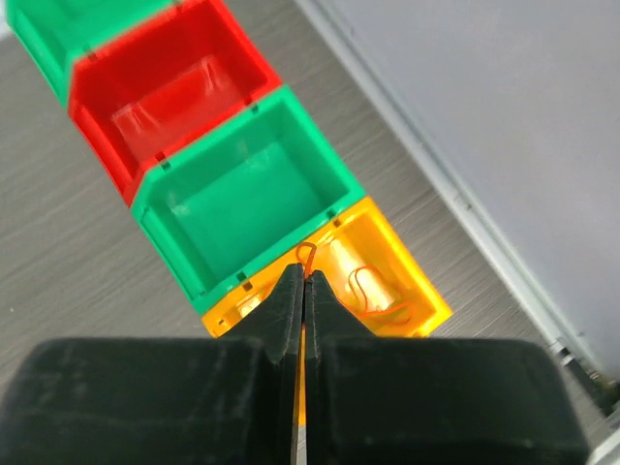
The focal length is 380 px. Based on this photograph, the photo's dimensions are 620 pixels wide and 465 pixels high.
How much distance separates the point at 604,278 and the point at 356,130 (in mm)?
276

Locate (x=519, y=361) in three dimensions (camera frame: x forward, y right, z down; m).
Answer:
(0.034, 0.019, 0.012)

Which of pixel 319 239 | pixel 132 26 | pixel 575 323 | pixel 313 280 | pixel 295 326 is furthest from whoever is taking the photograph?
pixel 575 323

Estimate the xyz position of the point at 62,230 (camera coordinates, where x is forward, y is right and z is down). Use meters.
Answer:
(0.382, -0.253, -0.002)

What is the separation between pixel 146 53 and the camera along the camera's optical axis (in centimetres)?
35.9

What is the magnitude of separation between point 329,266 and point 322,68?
221 millimetres

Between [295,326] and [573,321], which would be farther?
[573,321]

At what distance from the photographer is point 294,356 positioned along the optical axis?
73 mm

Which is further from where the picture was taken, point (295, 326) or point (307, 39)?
point (307, 39)

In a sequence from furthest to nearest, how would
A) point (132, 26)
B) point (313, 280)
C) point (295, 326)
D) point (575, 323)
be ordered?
1. point (575, 323)
2. point (132, 26)
3. point (313, 280)
4. point (295, 326)

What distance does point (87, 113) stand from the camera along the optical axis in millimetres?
356

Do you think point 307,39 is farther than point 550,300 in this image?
Yes

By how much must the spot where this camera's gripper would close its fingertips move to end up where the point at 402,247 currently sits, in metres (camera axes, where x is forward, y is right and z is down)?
(0.164, 0.078, -0.005)

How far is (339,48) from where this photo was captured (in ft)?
1.44

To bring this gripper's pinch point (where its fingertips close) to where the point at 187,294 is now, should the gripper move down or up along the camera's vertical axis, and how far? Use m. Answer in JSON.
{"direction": "down", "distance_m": 0.038}

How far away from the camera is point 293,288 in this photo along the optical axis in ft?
0.39

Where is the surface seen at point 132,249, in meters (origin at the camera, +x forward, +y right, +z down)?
(0.381, -0.181, 0.018)

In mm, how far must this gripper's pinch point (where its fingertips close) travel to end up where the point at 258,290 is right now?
162

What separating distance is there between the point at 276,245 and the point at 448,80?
9.26 inches

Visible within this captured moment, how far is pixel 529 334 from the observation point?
383mm

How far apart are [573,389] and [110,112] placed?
551 mm

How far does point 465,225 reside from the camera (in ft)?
1.32

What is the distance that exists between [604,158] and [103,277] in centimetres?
44.6

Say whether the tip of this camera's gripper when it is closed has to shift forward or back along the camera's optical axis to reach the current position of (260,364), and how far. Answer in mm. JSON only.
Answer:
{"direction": "back", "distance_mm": 108}

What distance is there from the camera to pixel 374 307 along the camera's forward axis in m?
0.38

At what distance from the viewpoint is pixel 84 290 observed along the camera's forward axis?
0.37 metres

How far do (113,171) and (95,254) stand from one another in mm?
89
